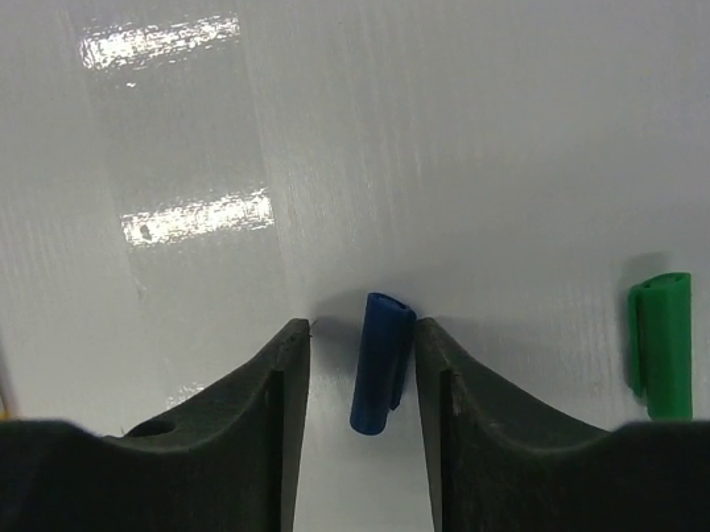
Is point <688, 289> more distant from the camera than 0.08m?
Yes
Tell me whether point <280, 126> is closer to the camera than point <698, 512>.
No
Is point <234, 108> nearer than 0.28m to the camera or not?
Yes
